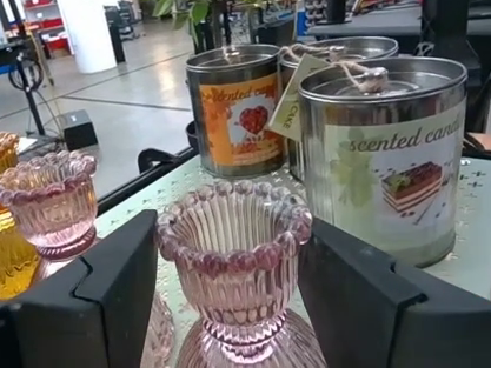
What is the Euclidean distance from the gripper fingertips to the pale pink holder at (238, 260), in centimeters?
Around 2.4 cm

